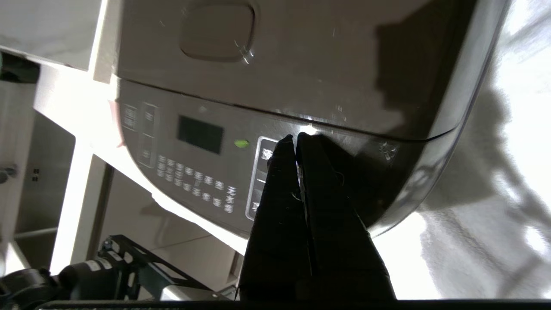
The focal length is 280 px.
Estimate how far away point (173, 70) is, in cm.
18.1
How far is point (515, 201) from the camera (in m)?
0.23
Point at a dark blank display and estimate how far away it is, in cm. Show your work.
Pixel: (201, 134)
Edge pixels: (196, 146), (203, 122)
Size in pixels = sqrt((203 - 196)^2 + (146 - 122)^2) = 25 px
True size: about 1.5 cm
Depth = focal length * true size / size in pixels = 280 * 1.5 / 25 = 16.8 cm
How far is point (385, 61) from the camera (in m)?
0.11
